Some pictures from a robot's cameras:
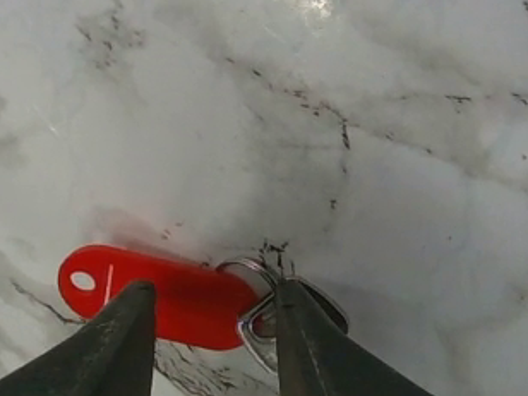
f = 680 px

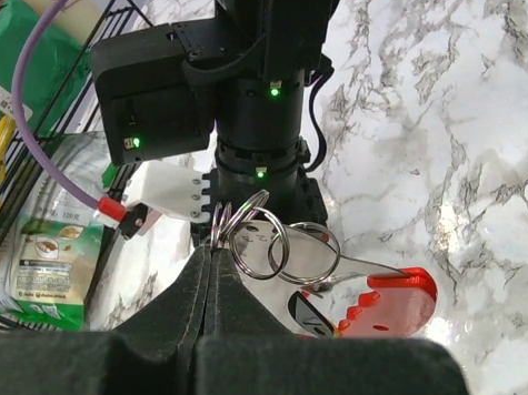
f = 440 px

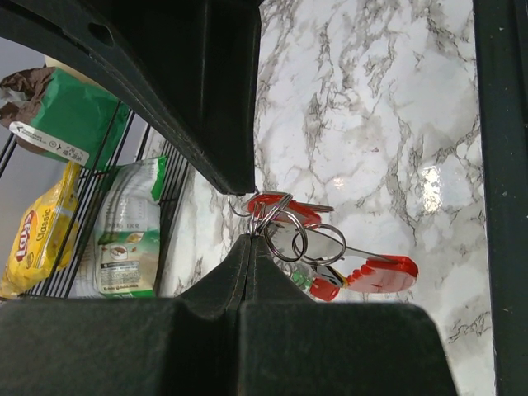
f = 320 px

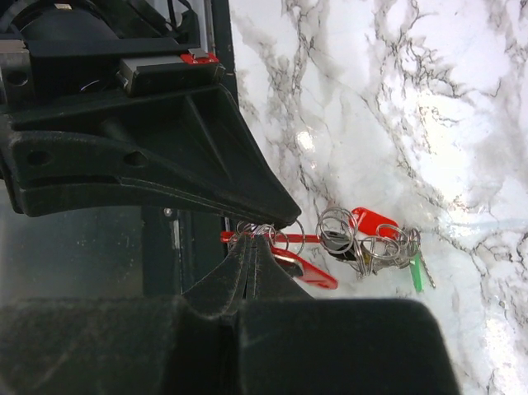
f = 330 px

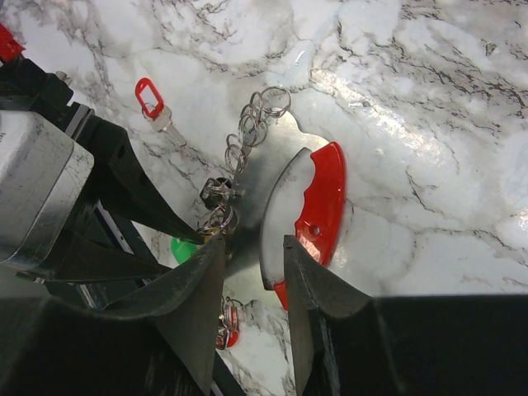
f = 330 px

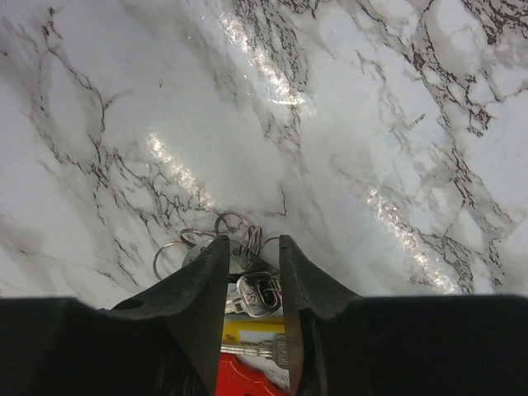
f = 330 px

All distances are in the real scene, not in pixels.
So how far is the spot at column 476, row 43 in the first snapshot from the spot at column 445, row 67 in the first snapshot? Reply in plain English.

0.7 cm or so.

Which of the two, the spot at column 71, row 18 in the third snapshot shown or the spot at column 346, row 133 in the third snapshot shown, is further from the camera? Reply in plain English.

The spot at column 346, row 133 in the third snapshot shown is the farther one.

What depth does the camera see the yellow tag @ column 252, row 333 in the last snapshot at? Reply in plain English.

The yellow tag @ column 252, row 333 in the last snapshot sits about 18.0 cm away.

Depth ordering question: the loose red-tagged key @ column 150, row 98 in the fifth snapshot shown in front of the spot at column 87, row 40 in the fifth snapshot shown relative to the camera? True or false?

true

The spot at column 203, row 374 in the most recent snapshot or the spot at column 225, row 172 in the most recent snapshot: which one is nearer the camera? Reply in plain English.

The spot at column 203, row 374 in the most recent snapshot is closer.

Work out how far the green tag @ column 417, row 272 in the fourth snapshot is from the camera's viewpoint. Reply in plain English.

The green tag @ column 417, row 272 in the fourth snapshot sits about 28.2 cm away.

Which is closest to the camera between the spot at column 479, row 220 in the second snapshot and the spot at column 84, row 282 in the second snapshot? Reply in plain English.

The spot at column 479, row 220 in the second snapshot is nearer.

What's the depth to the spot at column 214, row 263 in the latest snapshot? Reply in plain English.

It's roughly 10.6 cm from the lens.

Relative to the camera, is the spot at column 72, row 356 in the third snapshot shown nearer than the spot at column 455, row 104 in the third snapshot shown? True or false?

true

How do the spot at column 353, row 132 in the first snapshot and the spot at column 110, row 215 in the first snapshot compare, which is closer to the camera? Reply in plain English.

The nearer one is the spot at column 353, row 132 in the first snapshot.

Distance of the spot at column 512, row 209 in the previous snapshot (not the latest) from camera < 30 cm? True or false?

true

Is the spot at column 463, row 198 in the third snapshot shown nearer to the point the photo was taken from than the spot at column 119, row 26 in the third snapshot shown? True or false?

false

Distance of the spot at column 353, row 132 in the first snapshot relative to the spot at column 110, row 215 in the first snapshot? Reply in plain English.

It comes to 6.5 cm.

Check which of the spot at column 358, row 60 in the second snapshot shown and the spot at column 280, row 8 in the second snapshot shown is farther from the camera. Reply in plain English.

That would be the spot at column 358, row 60 in the second snapshot shown.

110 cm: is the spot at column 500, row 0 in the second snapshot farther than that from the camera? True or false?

false

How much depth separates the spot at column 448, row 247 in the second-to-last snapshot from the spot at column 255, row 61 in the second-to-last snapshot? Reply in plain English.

The gap is 7.2 cm.

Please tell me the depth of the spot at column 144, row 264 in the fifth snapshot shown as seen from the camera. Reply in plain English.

Its depth is about 19.8 cm.

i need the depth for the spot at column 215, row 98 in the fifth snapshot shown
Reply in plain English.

The spot at column 215, row 98 in the fifth snapshot shown sits about 27.2 cm away.

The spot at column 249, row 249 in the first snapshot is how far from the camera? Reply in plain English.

The spot at column 249, row 249 in the first snapshot sits about 15.2 cm away.

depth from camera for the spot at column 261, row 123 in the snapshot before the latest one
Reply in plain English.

Maybe 24.8 cm.

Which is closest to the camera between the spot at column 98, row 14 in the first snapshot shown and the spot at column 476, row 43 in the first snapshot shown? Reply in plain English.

The spot at column 476, row 43 in the first snapshot shown is nearer.

